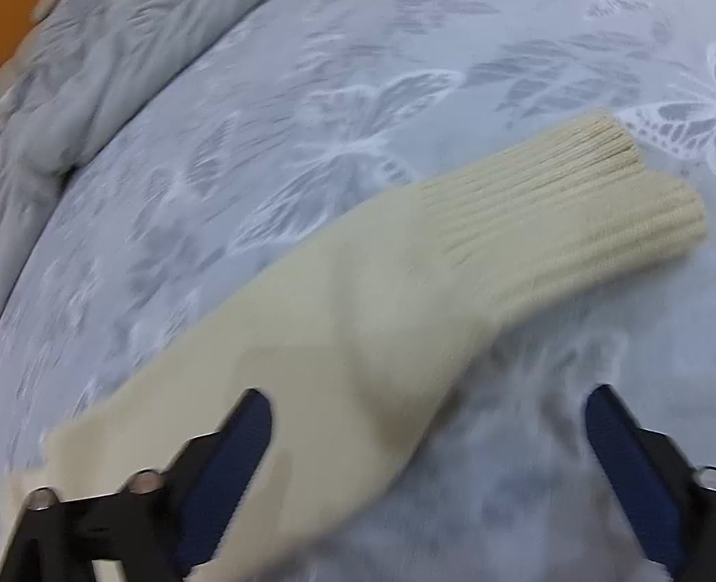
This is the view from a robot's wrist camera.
Compute the depth of the spot at x=303, y=310 in camera coordinates. Give it in cm. Digits only.
16.8

Length of the straight line joining the spot at x=710, y=88 and the spot at x=468, y=70 (cm)? Digits only.
14.0

What's the length of the vector from the spot at x=303, y=310 to the spot at x=499, y=528 (cm)? Digits only.
10.7

How far off is the spot at x=710, y=88 from whoever took this picture (cm)? Digits only.
13.5

Quick one: depth of the spot at x=626, y=112 (cm)? Digits only.
15.5

